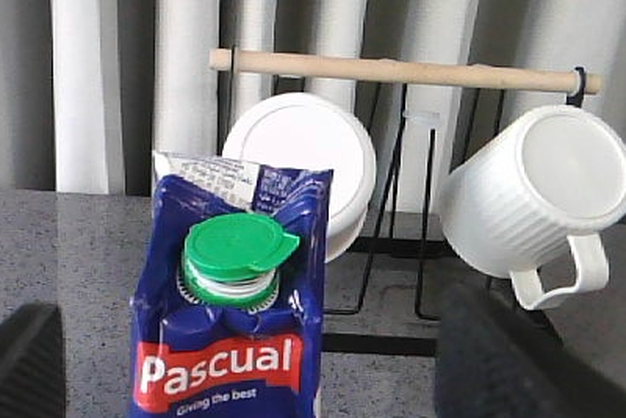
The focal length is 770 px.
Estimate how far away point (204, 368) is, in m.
0.222
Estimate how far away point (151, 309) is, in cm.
21.9
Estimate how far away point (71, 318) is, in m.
0.509
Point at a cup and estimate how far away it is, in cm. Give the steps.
Pixel: (539, 191)
Edge pixels: (493, 140), (607, 279)
Span in pixels = √((607 − 493)² + (279 − 140)²) = 180 px
Physical span ≈ 9.7 cm
Depth = focal length × physical span / span in pixels = 770 × 9.7 / 180 = 41.5 cm
